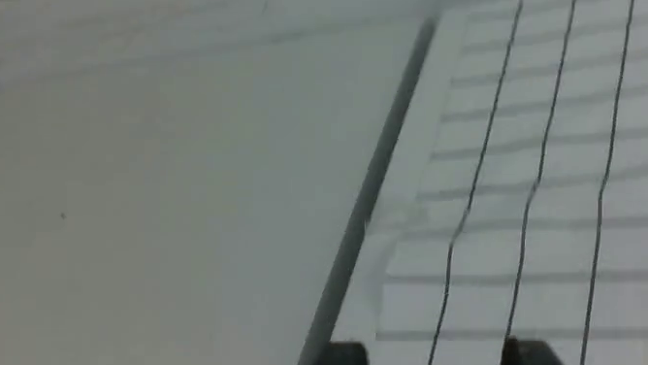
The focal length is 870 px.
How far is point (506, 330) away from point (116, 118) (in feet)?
1.76

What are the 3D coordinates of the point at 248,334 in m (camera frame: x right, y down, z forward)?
(-0.053, 0.108, 0.630)

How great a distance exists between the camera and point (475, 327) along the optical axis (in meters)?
0.55

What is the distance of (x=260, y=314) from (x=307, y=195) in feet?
0.37

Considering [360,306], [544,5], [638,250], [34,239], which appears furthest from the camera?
[34,239]

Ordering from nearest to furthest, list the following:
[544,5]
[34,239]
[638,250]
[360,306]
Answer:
[638,250] → [360,306] → [544,5] → [34,239]

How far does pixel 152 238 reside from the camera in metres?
0.76

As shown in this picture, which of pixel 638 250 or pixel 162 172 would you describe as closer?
pixel 638 250

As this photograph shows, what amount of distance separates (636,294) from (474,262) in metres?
0.11

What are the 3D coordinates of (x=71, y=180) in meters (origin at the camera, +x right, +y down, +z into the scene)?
(-0.247, -0.003, 0.890)

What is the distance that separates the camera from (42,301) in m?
0.77

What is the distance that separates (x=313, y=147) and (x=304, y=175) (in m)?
0.03

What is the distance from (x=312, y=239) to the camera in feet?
2.19

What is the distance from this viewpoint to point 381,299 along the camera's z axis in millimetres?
601

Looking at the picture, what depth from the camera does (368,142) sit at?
28.06 inches

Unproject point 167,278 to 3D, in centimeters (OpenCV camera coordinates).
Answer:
(-12.4, 7.6, 71.5)

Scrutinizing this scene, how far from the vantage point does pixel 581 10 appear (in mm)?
702

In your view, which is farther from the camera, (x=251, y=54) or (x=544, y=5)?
(x=251, y=54)

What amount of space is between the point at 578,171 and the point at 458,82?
0.16 metres

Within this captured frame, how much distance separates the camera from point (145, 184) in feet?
2.69

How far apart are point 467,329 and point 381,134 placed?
216 mm

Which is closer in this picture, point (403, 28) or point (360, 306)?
point (360, 306)

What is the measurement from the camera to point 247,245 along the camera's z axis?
2.288 ft
